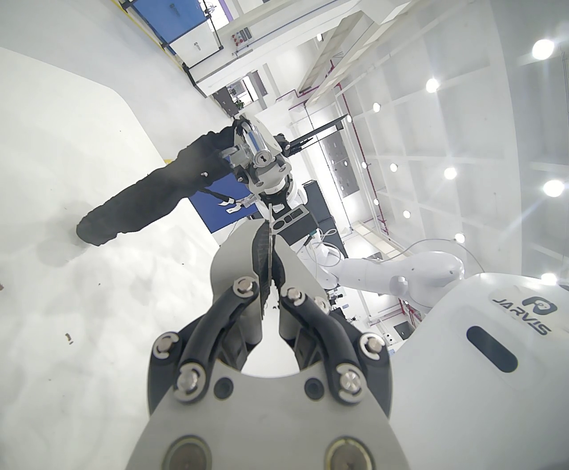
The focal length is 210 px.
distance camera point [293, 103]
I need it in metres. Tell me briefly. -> The distance from the camera to point [293, 103] is 5.63 metres.
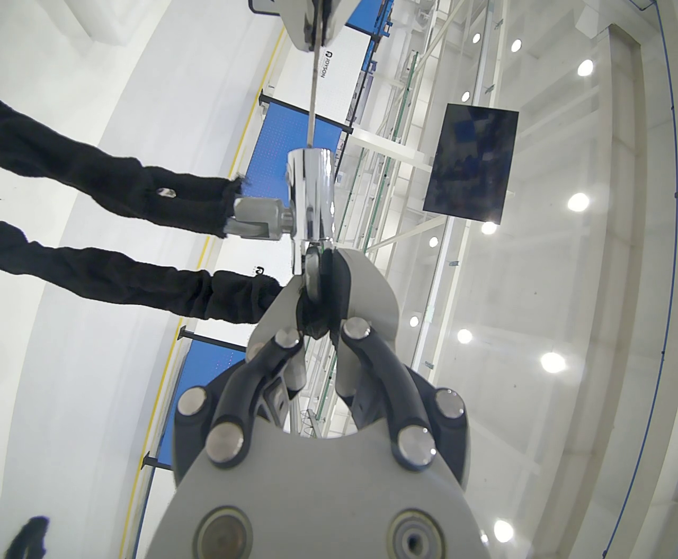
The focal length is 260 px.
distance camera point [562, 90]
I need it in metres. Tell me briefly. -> The distance from the camera to point [562, 90] is 3.48 metres.
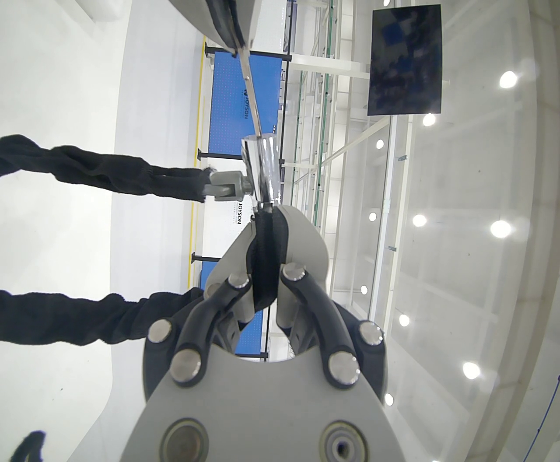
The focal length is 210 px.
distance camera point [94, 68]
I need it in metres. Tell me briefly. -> The distance from the camera to point [94, 68] is 0.31 metres.
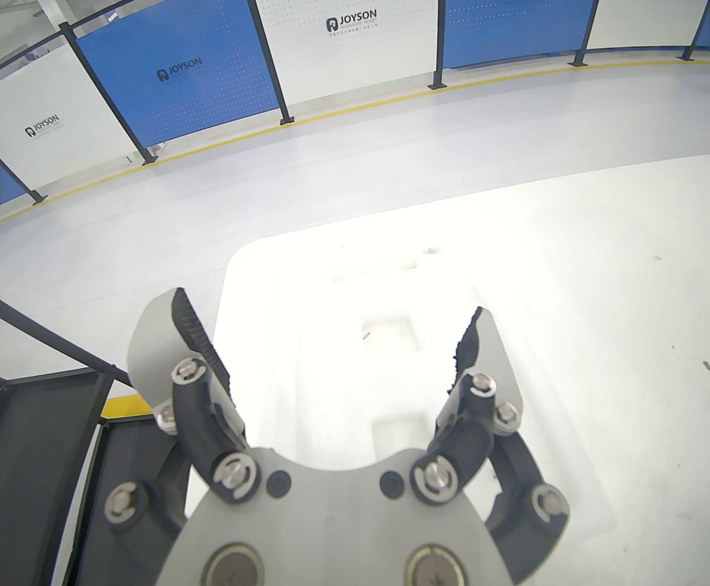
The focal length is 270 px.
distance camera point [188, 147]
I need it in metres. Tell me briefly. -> The distance from the camera to point [188, 147] is 2.43 metres.
